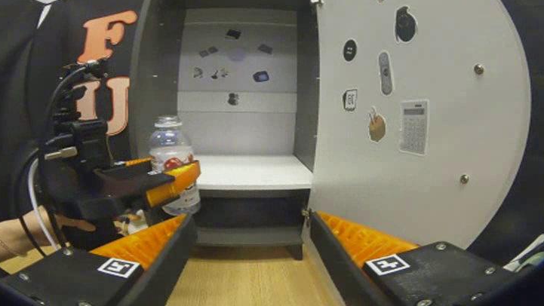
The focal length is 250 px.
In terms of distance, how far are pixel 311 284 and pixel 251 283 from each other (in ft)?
0.487

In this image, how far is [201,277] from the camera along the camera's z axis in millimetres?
547

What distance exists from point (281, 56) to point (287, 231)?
67.3 centimetres

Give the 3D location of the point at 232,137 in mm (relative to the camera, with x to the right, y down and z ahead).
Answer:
(-139, -60, 828)

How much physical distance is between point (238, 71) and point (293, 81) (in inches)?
8.37

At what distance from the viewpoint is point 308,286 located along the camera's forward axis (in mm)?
501

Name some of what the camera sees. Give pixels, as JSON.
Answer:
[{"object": "pale cabinet door", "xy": [430, 74]}]

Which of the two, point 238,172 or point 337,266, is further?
point 238,172

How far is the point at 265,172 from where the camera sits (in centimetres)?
62.4

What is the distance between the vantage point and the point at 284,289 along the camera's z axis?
50.5cm

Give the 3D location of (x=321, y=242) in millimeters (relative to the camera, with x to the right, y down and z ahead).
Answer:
(30, 60, 130)

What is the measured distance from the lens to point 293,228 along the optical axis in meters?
0.677

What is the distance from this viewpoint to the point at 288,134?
885 mm

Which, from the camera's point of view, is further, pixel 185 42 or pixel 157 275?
pixel 185 42

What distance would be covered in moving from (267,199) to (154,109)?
0.548 metres

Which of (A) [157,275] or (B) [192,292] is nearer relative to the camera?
(A) [157,275]

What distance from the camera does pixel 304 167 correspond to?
2.235ft

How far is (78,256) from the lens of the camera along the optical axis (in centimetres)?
6.6
